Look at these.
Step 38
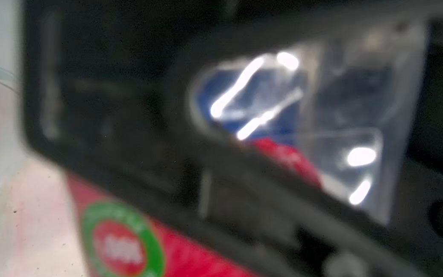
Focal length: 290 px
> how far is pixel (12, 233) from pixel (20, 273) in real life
about 2.4 cm
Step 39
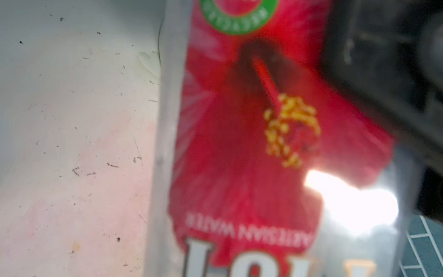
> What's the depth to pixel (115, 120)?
about 28.3 cm
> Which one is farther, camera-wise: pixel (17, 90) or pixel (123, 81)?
pixel (123, 81)
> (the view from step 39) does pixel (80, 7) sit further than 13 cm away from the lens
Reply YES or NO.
YES
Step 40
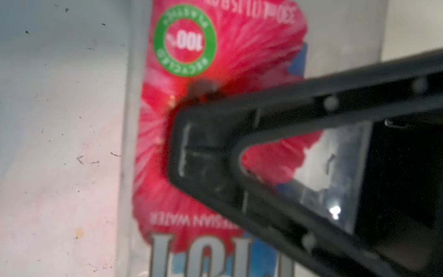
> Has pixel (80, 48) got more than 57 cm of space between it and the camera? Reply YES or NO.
NO
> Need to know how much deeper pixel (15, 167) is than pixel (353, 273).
about 15.5 cm
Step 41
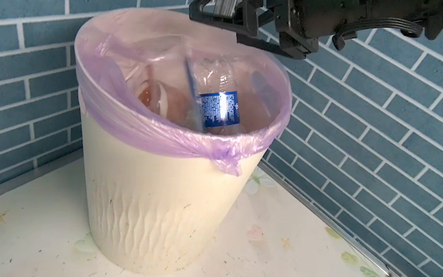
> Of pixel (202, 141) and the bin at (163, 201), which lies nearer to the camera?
pixel (202, 141)
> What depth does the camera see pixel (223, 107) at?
about 37.7 cm
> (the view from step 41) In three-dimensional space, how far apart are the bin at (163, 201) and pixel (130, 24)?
about 23.3 cm
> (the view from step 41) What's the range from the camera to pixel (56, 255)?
about 45.1 cm
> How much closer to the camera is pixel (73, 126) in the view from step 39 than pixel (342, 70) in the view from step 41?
32.1 cm
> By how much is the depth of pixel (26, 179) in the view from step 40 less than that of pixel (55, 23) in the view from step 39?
5.2 cm
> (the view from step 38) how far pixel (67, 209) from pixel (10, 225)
about 3.3 cm
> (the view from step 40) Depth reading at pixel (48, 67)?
about 25.4 cm
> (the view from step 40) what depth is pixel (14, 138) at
about 22.3 cm
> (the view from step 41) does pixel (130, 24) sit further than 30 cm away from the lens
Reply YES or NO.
YES
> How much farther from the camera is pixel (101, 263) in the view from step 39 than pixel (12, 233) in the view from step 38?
4.6 cm
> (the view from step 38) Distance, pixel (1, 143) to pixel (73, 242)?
about 7.9 cm
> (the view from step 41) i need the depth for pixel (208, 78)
about 45.5 cm
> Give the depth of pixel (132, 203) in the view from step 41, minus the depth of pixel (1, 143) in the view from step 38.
14.4 cm
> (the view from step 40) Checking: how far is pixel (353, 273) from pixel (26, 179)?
about 23.4 cm
